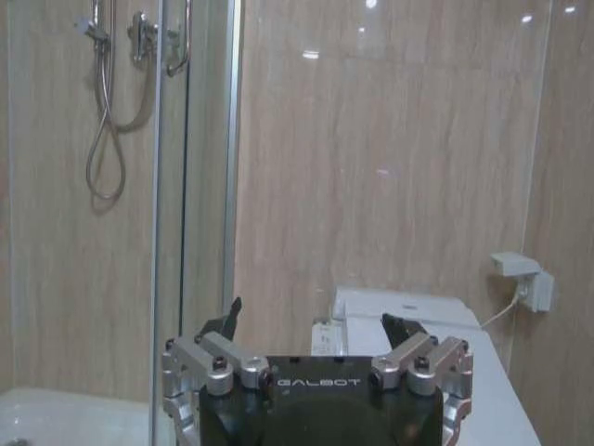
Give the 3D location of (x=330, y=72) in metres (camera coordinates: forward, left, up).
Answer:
(1.088, -0.116, 0.426)

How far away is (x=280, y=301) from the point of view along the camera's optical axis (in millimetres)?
1078

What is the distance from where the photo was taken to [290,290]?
1.078 meters

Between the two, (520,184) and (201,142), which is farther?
(520,184)

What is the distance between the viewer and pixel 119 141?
1.105 metres

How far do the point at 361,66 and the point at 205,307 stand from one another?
836mm

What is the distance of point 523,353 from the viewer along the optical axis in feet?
3.461

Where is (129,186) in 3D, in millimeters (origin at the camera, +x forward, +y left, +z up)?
(1114, 628, 118)

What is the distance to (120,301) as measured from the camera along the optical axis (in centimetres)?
112.2

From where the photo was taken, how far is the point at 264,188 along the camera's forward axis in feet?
3.561

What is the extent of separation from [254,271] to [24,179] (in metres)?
0.894

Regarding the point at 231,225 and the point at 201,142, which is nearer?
the point at 201,142

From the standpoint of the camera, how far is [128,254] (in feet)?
3.671

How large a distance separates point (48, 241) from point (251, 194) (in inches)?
30.20

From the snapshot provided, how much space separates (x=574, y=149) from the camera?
0.921 metres

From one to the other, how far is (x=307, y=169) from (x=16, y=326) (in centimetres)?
115.8

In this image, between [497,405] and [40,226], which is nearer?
[497,405]

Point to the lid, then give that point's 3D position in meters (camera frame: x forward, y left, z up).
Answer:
(506, 395), at (0.636, -0.443, -0.266)
